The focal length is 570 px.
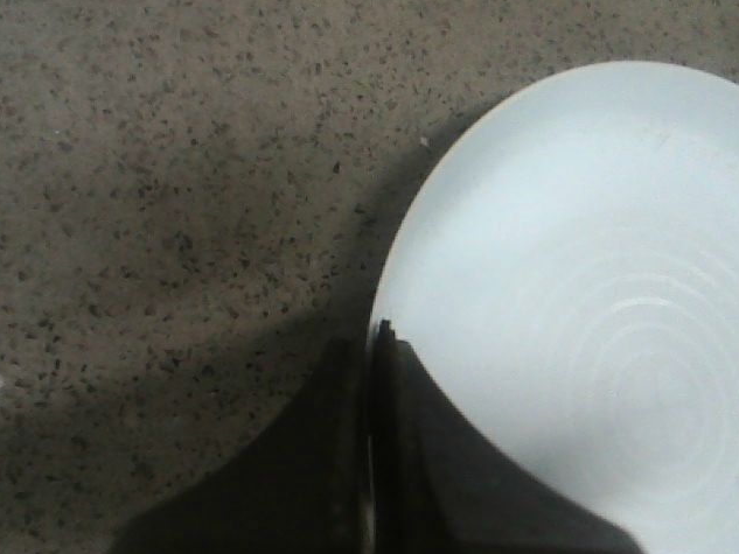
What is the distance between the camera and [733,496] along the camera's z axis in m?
0.17

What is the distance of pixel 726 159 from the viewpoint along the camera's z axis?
0.18m

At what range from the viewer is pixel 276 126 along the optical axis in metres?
0.16

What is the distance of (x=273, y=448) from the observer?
0.08 m

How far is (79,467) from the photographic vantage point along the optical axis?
13.4 centimetres

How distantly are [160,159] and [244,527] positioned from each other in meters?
0.12

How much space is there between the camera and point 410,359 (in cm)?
11.3

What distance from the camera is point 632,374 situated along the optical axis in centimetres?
17.2

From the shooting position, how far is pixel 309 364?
149mm

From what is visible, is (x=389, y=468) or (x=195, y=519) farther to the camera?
(x=389, y=468)

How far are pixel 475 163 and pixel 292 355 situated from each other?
7.3cm

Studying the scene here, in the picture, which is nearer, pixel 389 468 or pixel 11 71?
pixel 389 468

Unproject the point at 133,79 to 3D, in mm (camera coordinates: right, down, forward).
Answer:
(-64, -54, 155)

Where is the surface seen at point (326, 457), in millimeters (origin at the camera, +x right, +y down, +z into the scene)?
(-6, 23, 75)

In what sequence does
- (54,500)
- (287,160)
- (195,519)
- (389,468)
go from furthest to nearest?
(287,160) > (54,500) > (389,468) > (195,519)

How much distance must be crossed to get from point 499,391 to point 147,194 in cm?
10.8

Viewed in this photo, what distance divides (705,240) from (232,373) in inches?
5.98

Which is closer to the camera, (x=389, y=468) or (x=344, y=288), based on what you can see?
(x=389, y=468)

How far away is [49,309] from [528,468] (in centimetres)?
12.9

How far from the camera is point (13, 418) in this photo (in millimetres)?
132

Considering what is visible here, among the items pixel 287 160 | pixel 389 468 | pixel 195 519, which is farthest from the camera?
pixel 287 160

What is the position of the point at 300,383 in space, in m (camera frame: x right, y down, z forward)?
(-0.018, 0.027, 0.147)
